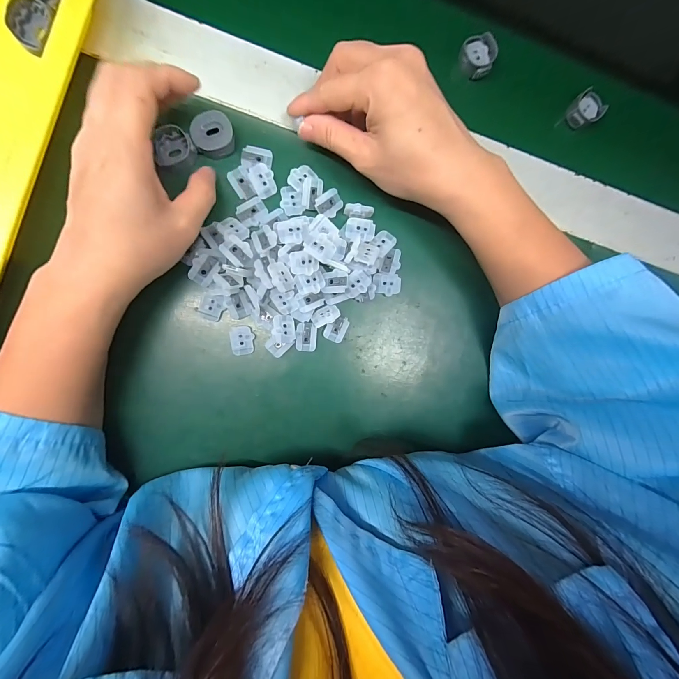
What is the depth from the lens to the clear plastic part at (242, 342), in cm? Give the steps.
Edges: (242, 325), (242, 355)
Actual span across the view ≈ 2.2 cm
Span in pixels = 355 - 325 = 30 px
Focal length ≈ 320 px
Depth = focal length · actual span / span in pixels = 320 · 2.2 / 30 = 23.5 cm
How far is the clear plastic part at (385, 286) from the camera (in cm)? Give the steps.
Edges: (372, 282), (401, 282)
Actual span across the view ≈ 2.2 cm
Span in pixels = 401 - 372 = 29 px
Depth = focal length · actual span / span in pixels = 320 · 2.2 / 29 = 24.3 cm
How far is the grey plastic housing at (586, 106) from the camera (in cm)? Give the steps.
Edges: (568, 126), (600, 97)
Actual span across the view ≈ 3.7 cm
Span in pixels = √((600 - 568)² + (126 - 97)²) = 43 px
Depth = focal length · actual span / span in pixels = 320 · 3.7 / 43 = 27.5 cm
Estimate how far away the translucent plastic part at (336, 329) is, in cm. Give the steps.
Edges: (346, 317), (334, 342)
Actual span across the view ≈ 2.1 cm
Span in pixels = √((346 - 334)² + (342 - 317)²) = 28 px
Depth = focal length · actual span / span in pixels = 320 · 2.1 / 28 = 24.0 cm
